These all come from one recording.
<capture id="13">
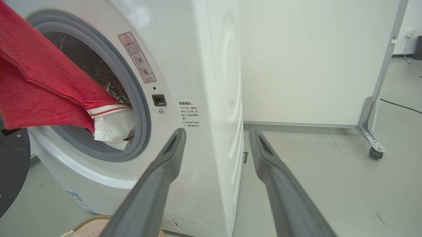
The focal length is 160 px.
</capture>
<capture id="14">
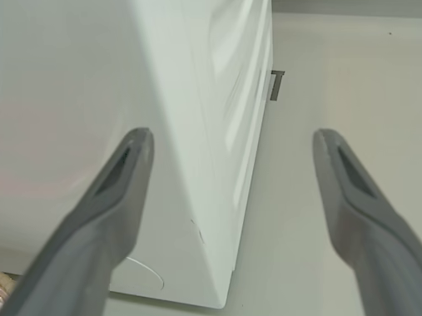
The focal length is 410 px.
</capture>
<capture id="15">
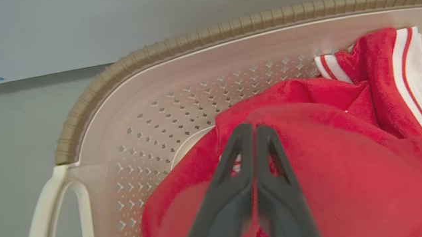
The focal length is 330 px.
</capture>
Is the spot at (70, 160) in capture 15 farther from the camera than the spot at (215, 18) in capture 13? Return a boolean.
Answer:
False
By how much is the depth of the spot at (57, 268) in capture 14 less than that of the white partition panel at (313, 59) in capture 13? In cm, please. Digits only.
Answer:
64.6
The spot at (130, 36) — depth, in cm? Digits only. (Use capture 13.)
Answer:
24.7
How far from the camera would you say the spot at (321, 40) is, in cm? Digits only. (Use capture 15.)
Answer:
20.3
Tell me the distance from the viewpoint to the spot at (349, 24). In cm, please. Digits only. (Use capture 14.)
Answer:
84.5
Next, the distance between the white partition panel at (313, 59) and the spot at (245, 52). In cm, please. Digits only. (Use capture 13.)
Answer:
30.5
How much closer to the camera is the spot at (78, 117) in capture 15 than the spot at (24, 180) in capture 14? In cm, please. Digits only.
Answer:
13.6
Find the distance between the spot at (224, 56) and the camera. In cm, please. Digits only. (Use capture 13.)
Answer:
33.4
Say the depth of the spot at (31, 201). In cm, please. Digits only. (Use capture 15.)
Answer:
28.4
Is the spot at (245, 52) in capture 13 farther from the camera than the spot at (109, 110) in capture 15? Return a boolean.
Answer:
True
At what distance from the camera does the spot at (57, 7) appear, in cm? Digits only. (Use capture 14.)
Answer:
19.2
